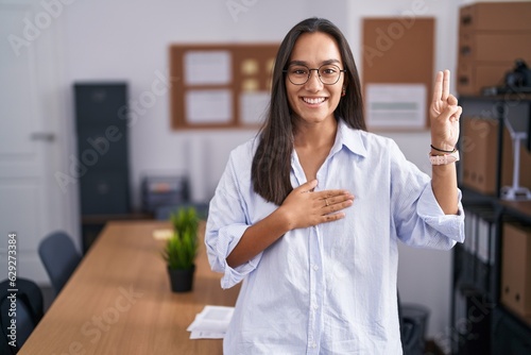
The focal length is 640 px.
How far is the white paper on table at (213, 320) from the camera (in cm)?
210.7
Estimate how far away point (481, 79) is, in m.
3.158
